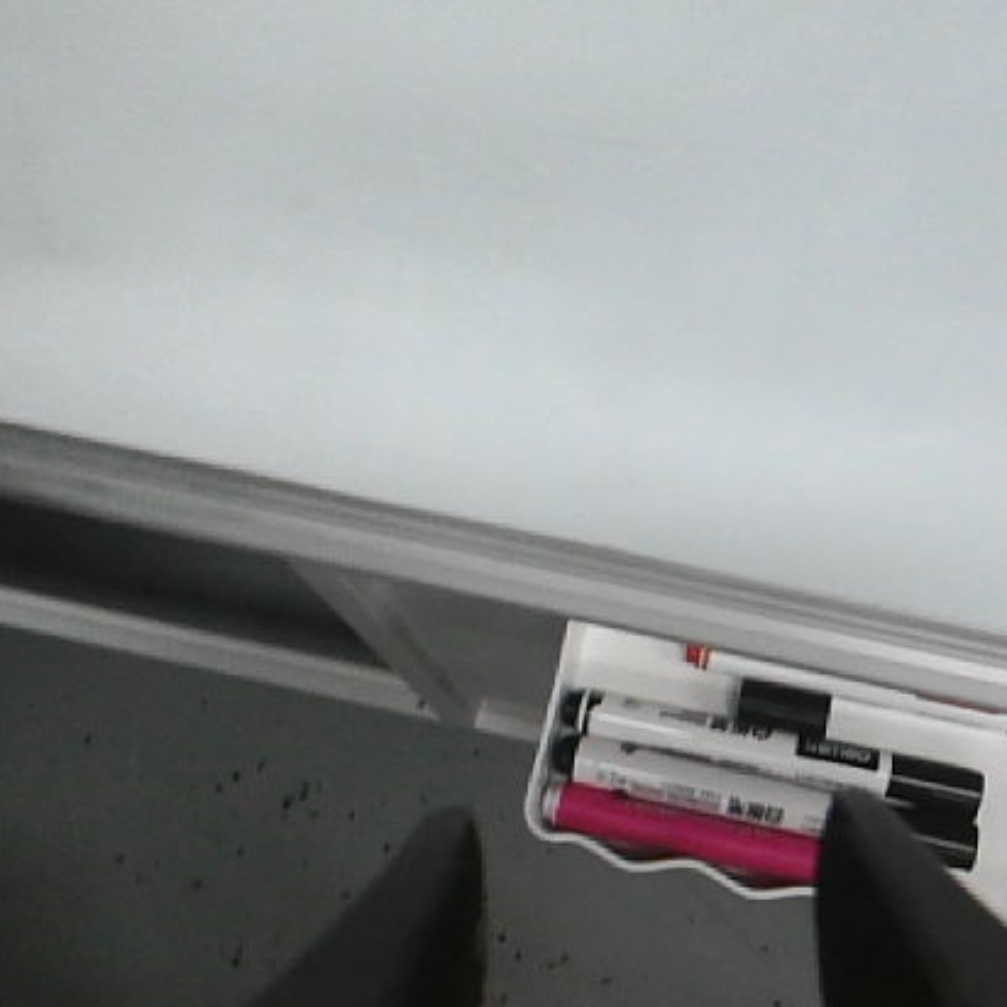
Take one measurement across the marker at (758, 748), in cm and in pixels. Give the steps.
Actual size ~ 14.5 cm
Opposite edges: (562, 708), (981, 795)
Size in pixels = sqrt((981 - 562)**2 + (795 - 708)**2) = 428 px
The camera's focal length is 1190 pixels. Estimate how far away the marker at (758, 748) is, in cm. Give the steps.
Depth = focal length * actual size / size in pixels = 1190 * 14.5 / 428 = 40.3 cm
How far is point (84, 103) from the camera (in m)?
0.23
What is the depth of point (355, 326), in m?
0.25
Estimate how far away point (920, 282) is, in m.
0.22
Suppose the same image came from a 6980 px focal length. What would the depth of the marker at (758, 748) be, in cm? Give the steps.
Depth = focal length * actual size / size in pixels = 6980 * 14.5 / 428 = 236.5 cm
